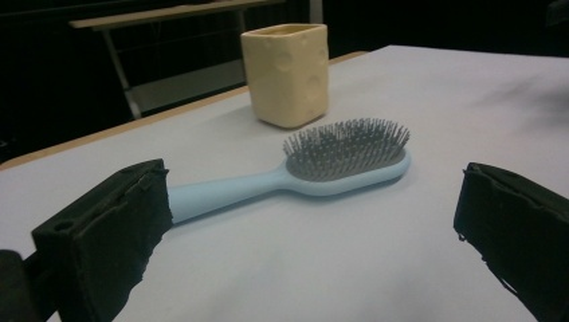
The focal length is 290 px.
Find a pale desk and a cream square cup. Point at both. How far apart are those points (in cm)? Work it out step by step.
Pale desk: at (435, 87), depth: about 44.4 cm
Cream square cup: at (286, 74), depth: about 32.3 cm
Offset across the image: about 22.9 cm
Depth offset = 44.4 - 32.3 = 12.1 cm
Distance = sqrt(offset across the image^2 + depth offset^2) = sqrt(22.9^2 + 12.1^2) = 25.9 cm
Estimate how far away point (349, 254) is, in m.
0.19
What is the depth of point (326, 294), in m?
0.17
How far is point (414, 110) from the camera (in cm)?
37.9
